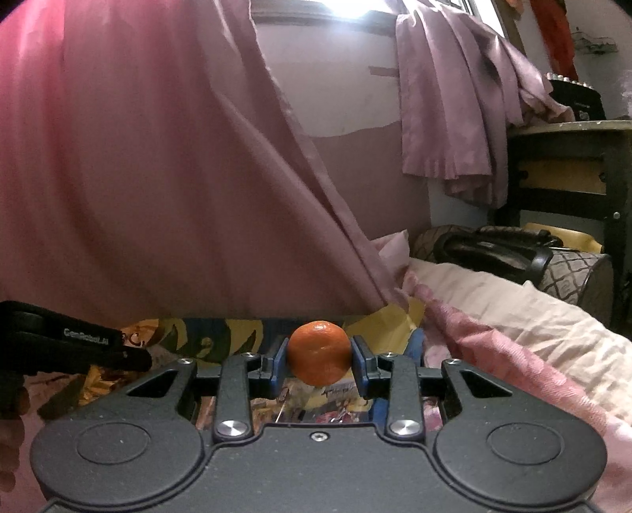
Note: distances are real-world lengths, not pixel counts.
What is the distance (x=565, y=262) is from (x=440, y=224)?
346 millimetres

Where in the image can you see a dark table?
(573, 170)

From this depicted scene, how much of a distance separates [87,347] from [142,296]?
11.52 inches

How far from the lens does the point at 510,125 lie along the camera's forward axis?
0.469 m

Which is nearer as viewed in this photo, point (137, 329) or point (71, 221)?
point (137, 329)

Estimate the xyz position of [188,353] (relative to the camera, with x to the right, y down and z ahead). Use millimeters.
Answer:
(-170, 106, 350)

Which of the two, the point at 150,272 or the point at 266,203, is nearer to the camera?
the point at 266,203

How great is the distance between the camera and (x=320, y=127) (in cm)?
48.3

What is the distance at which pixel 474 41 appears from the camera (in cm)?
42.5

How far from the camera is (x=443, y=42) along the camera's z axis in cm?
43.1

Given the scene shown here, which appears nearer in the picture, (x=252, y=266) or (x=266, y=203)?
(x=266, y=203)

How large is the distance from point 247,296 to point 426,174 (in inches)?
16.45

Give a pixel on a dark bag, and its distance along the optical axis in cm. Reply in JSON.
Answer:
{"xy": [506, 253], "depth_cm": 34.2}

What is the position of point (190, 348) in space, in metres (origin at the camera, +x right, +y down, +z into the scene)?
(-0.170, 0.101, 0.359)

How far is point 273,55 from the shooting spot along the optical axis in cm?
42.6

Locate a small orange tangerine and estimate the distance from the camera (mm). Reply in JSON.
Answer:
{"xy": [319, 351], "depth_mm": 125}

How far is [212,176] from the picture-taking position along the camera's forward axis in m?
0.337

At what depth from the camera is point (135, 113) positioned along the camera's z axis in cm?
28.3

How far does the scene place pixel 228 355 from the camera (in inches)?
13.30

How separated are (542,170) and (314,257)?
55.1 centimetres
